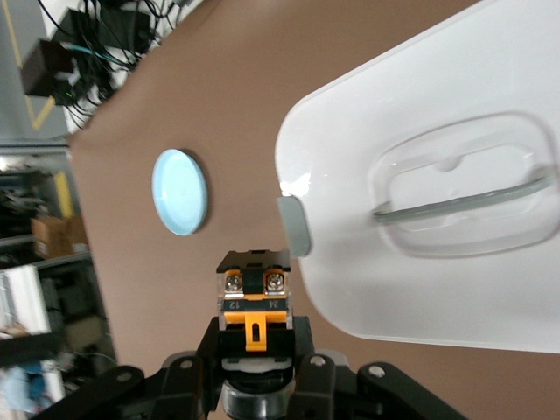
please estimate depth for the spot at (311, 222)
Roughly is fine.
33 cm

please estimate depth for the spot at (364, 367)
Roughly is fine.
11 cm

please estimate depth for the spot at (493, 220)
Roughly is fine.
23 cm

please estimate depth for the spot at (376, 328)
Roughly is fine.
31 cm

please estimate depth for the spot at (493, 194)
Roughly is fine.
23 cm

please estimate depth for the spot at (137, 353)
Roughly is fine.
101 cm

